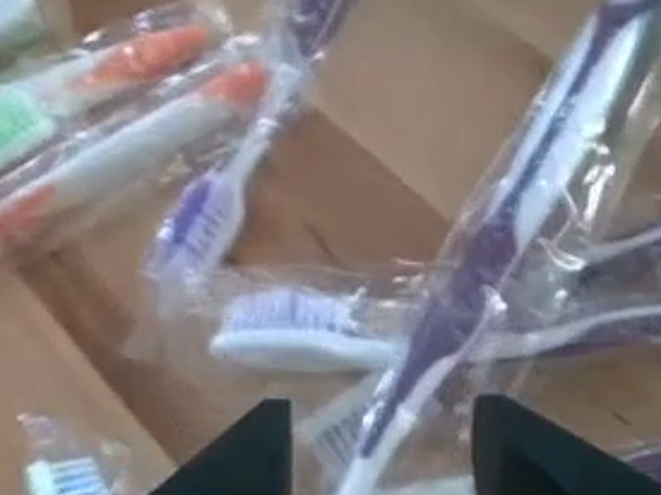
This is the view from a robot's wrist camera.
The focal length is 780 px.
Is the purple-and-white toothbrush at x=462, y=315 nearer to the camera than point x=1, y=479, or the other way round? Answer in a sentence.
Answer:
It looks like the purple-and-white toothbrush at x=462, y=315 is nearer.
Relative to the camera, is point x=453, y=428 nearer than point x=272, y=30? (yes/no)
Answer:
Yes.
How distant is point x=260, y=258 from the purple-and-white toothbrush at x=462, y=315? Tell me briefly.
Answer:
Close to 5.4 cm.
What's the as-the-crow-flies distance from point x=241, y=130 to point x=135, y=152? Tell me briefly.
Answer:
Around 2.8 cm.
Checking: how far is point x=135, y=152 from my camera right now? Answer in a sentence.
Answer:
I'd say 19.8 cm.
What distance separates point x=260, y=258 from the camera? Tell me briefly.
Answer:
Close to 19.0 cm.
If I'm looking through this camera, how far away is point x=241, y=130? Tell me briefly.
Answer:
Estimated at 19.6 cm.
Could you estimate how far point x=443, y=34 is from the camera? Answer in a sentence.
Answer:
It's about 19.1 cm away.
